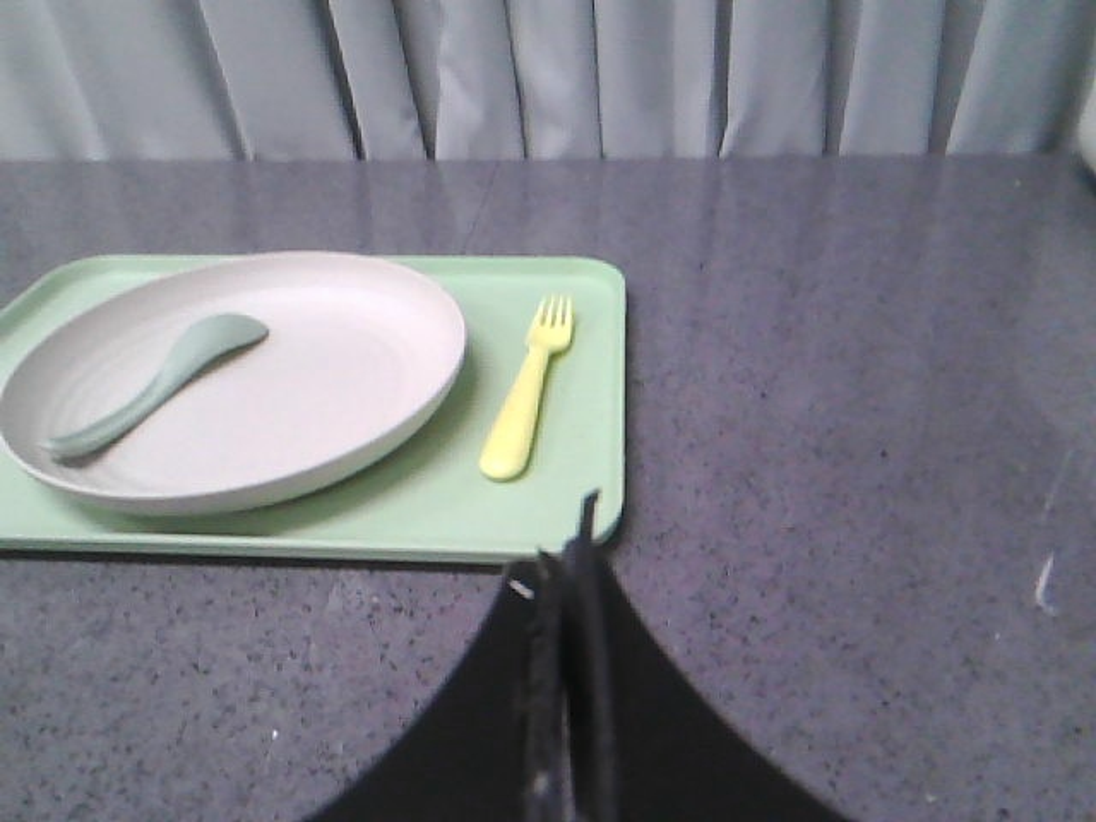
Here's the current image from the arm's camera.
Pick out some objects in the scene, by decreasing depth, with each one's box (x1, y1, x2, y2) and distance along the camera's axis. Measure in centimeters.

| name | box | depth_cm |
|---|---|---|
| grey-green plastic utensil | [43, 313, 269, 461] | 46.4 |
| yellow fork | [480, 296, 574, 481] | 38.9 |
| green tray | [0, 255, 625, 563] | 37.4 |

